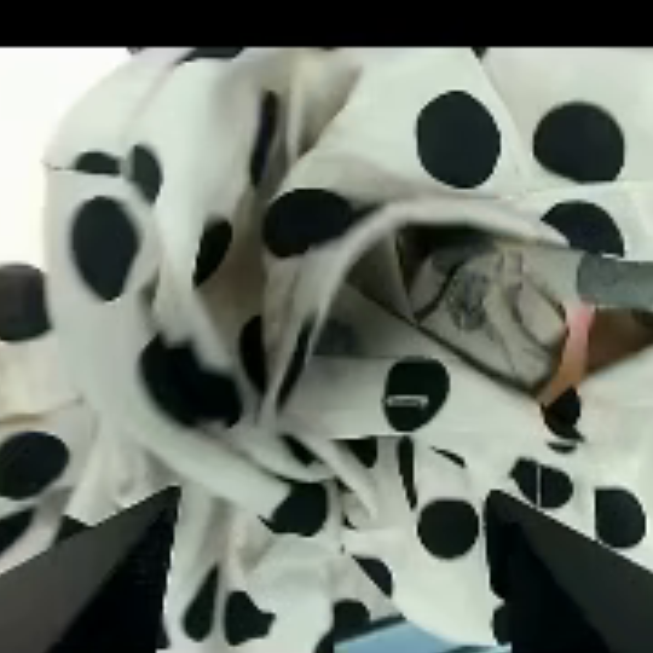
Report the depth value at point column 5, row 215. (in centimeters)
Roughly 28.2cm.

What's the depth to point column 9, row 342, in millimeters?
Roughly 292mm.

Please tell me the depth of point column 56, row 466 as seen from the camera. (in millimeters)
Roughly 309mm.

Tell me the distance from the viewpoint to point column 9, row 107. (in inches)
Roughly 10.8in.

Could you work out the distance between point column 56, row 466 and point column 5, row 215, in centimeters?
Roughly 9.0cm.

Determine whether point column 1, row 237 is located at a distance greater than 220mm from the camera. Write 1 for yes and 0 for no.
1

